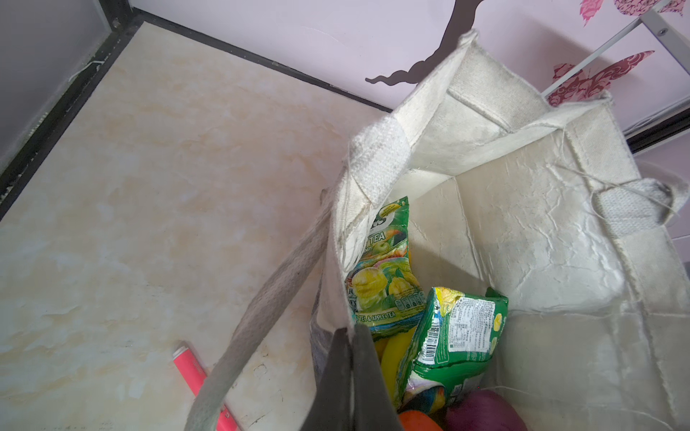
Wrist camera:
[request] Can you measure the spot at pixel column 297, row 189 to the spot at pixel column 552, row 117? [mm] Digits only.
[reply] 322
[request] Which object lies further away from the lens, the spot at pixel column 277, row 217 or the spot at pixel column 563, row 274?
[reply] spot at pixel column 277, row 217
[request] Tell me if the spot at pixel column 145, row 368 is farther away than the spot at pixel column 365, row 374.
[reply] yes
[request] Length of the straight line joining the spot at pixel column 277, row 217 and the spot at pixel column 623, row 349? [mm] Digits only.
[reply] 382
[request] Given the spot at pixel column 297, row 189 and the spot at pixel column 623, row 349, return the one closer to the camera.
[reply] spot at pixel column 623, row 349
